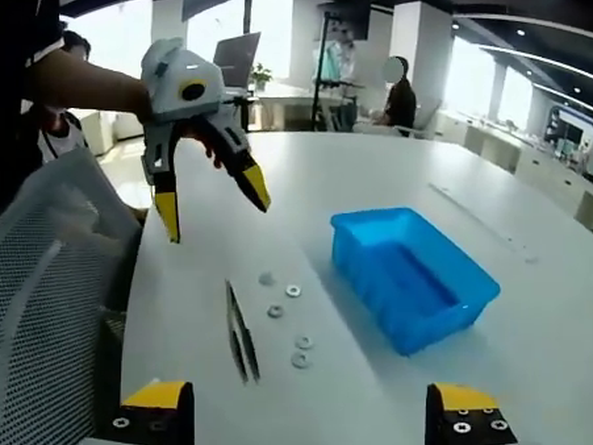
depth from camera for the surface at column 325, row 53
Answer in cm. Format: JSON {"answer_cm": 186.8}
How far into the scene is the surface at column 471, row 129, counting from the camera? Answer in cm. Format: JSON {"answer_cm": 261.5}
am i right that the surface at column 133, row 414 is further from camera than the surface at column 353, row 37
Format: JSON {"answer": false}
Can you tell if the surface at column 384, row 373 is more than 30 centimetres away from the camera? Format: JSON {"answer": false}
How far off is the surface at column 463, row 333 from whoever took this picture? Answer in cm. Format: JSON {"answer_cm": 22.7}
